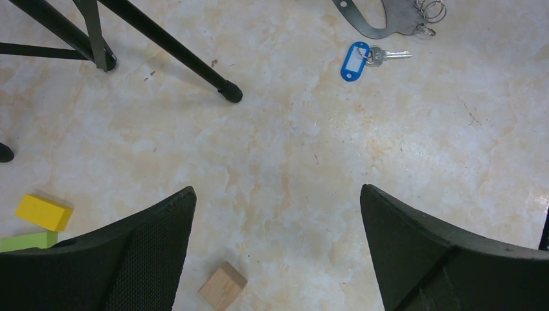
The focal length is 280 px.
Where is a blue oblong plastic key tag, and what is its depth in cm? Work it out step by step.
Location: (355, 61)
Endpoints: (347, 81), (362, 42)
Size in the image = sqrt((362 - 347)**2 + (81 - 42)**2) = 42 px
Physical size ~ 4.9 cm
Distance = focal length * physical size / size in the image = 280 * 4.9 / 42 = 32.7 cm
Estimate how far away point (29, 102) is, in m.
0.331
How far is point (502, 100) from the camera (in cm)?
29.7
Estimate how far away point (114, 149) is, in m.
0.313
